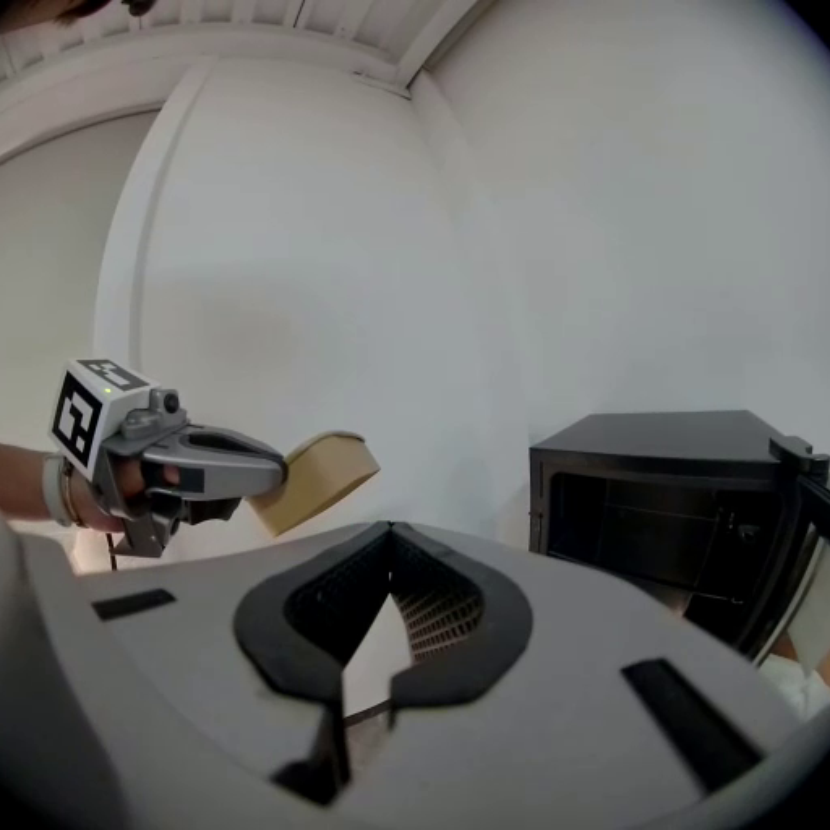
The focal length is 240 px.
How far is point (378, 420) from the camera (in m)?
0.608
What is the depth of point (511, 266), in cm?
65.6
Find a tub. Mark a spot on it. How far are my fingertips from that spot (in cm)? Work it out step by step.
Where the fingertips would meet: pixel (380, 523), depth ≈ 10.7 cm
Tub: pixel (318, 479), depth ≈ 18.8 cm
Forward = object depth - fingertip depth = 18.8 - 10.7 = 8.1 cm
Right of the fingertips ≈ -5.5 cm
Down from the fingertips ≈ 0.4 cm
Distance = √(forward² + right² + down²) = √(8.1² + (-5.5)² + 0.4²) = 9.8 cm
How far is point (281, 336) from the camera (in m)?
0.501
